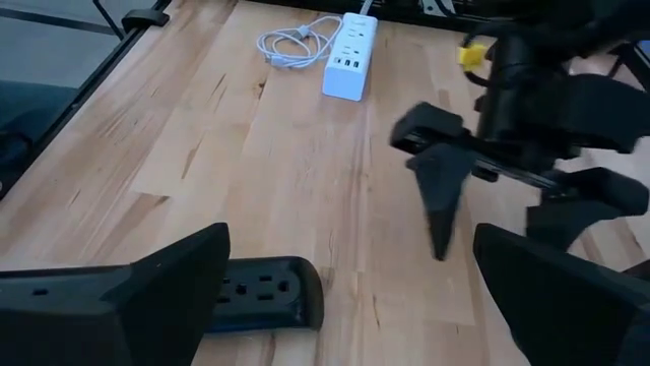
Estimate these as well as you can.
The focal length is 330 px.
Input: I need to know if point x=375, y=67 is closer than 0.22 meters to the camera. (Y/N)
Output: N
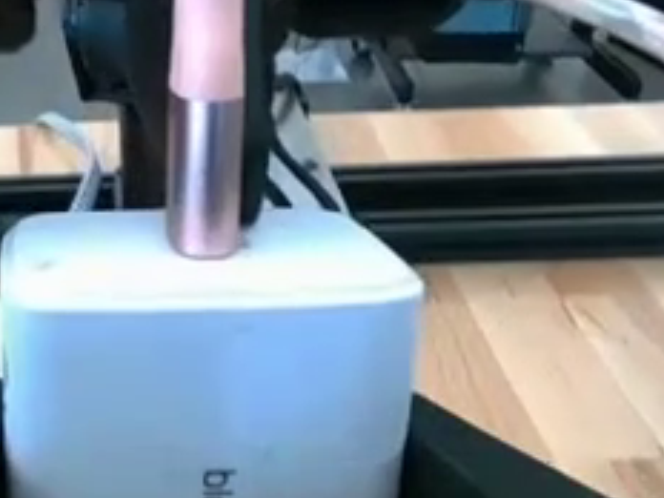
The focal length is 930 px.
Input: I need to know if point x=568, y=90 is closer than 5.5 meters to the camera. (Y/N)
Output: Y
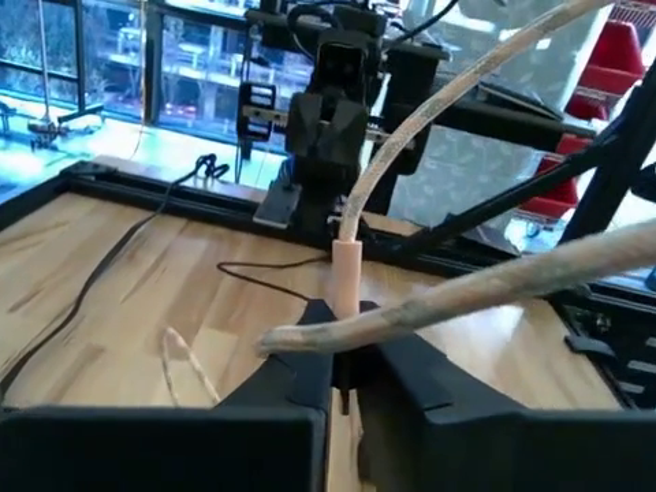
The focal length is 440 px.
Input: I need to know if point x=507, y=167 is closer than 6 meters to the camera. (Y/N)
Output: Y
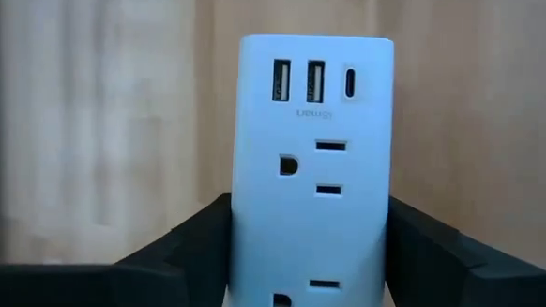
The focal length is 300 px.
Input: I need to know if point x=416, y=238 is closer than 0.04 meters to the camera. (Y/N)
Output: N
